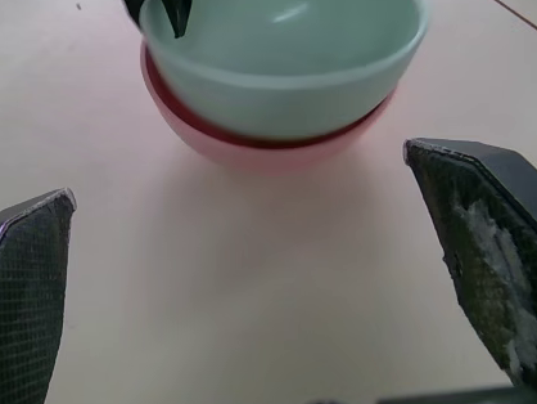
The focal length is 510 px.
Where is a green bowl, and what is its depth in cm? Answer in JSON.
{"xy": [302, 36], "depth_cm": 27.4}
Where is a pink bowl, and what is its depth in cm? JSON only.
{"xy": [237, 152], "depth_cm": 22.6}
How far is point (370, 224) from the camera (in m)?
0.246
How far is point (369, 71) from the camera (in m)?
0.192
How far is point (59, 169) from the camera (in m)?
0.290
